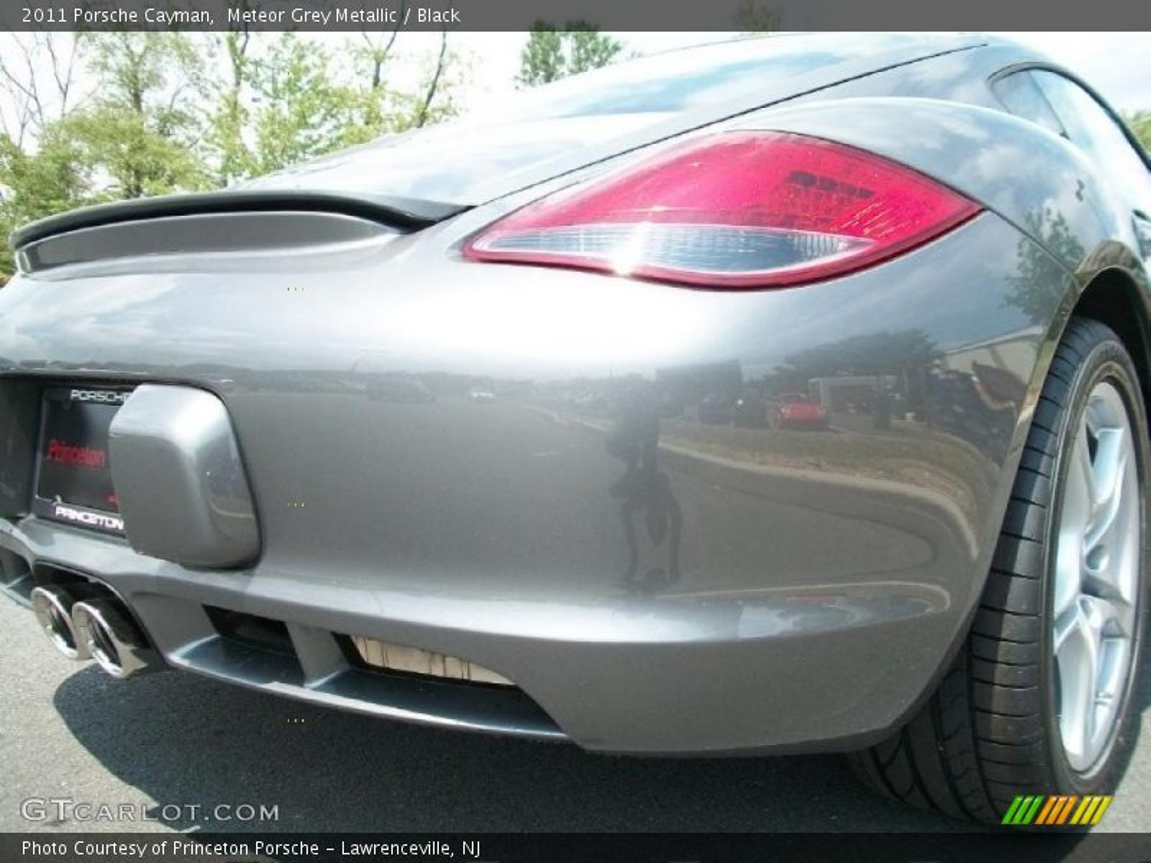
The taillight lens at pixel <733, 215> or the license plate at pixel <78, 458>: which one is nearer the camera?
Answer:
the taillight lens
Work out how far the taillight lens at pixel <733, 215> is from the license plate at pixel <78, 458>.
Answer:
83.6 centimetres
